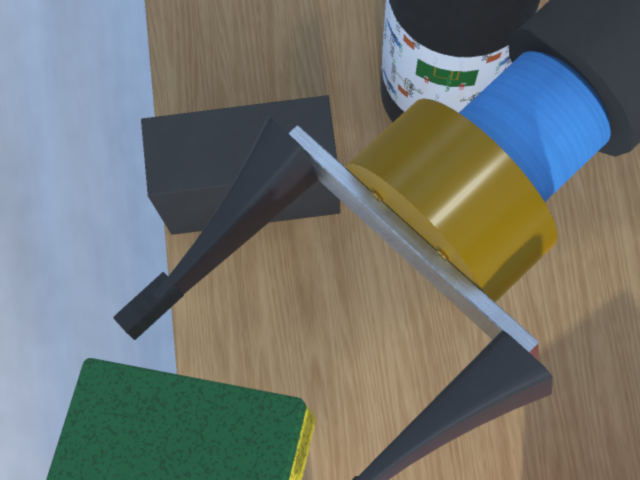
- Find the depth of the box seen at x=217, y=154.
[A] 12.4 inches [B] 27.1 inches
- [B]
- Tell me which of pixel x=243, y=36 and pixel x=145, y=399 is more distant from the lens.
[A] pixel x=145, y=399 [B] pixel x=243, y=36
- [B]
- What distance is pixel x=486, y=13 from the camera at?
[A] 23.0 inches [B] 47.5 inches [C] 98.3 inches [D] 203.3 inches
- [A]
- Distance from camera: which is greater, pixel x=562, y=258 or pixel x=282, y=416?
[A] pixel x=562, y=258 [B] pixel x=282, y=416
- [A]
- How far is pixel x=393, y=473 from me, looking through this camera?
[A] 10.2 inches [B] 15.5 inches [C] 4.4 inches [D] 6.7 inches
- [B]
